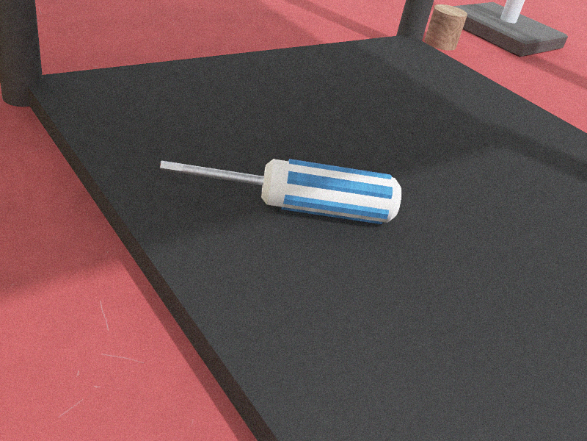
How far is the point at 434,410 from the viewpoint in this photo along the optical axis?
198mm

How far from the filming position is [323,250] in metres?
0.255

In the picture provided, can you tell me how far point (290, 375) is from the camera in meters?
0.200

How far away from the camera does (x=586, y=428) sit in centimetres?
20.2

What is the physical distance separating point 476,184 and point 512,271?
70mm

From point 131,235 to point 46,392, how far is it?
0.236 ft

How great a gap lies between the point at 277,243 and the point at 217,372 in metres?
0.067

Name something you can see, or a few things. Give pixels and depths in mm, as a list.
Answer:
- cylinder (445, 27): 508 mm

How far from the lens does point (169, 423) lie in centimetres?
19.2

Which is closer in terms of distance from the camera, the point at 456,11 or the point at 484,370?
the point at 484,370

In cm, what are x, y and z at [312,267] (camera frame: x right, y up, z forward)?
(0.8, -1.9, 24.5)

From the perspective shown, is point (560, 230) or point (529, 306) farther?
point (560, 230)

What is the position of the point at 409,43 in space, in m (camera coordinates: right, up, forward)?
(0.094, 0.142, 0.480)

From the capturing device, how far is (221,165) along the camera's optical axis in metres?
0.294

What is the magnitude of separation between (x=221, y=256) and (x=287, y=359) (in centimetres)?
5.6

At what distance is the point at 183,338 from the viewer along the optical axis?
0.221 metres

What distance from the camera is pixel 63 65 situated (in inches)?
14.87

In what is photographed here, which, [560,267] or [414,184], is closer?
[560,267]
